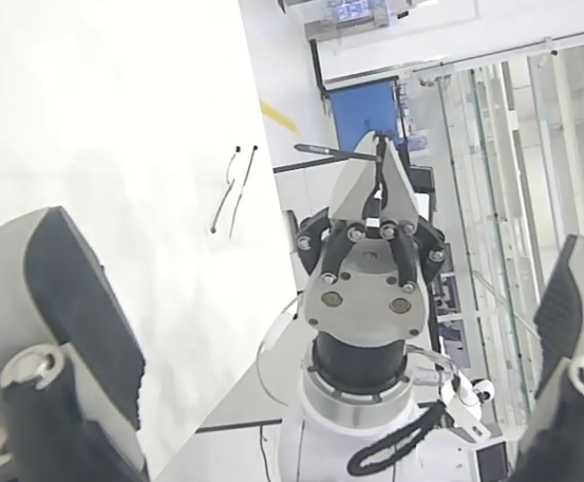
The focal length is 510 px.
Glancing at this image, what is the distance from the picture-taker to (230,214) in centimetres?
50.9

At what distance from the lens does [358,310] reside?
272 millimetres

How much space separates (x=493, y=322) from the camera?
17.413 feet

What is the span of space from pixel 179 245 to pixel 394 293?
0.193 metres

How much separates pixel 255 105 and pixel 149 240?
0.374 meters

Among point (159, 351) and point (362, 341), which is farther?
point (159, 351)

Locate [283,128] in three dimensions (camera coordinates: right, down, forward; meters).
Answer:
(-0.047, -0.736, 3.058)

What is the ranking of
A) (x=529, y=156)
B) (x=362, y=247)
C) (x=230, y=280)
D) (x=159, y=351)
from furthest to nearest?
(x=529, y=156)
(x=230, y=280)
(x=159, y=351)
(x=362, y=247)

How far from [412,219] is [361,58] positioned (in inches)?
170.65

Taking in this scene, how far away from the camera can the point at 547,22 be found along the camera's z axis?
3.607 meters

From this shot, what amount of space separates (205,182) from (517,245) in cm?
538.1

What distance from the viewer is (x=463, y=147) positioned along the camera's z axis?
5.207 meters

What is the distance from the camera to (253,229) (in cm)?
58.0

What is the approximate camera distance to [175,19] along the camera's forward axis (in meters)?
0.455

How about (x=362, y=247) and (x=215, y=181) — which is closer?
(x=362, y=247)

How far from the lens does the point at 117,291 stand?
0.985 feet

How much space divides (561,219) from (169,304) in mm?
5443

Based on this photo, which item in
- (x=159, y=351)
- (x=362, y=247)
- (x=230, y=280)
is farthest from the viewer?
(x=230, y=280)

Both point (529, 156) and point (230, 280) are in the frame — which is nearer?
point (230, 280)

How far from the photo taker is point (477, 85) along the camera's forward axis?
5.112m

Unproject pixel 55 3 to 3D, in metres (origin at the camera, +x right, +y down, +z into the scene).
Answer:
(-0.140, -0.141, 0.284)

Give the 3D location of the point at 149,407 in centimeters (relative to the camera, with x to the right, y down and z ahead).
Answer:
(-8.9, 10.4, 31.3)

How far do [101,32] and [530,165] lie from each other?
554.8cm
